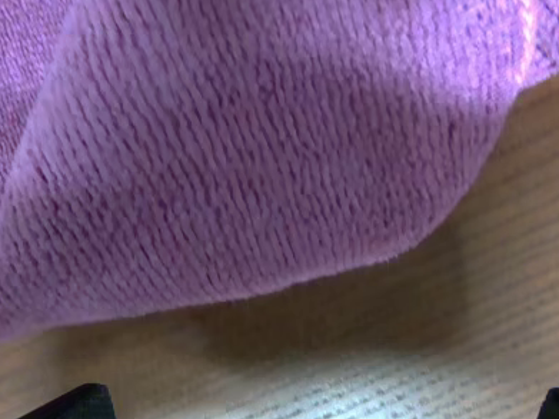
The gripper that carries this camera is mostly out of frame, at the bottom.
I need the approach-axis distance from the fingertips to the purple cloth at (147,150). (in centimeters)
0.6 cm
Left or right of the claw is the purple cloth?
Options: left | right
left
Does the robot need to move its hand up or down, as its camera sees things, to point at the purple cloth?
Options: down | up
up
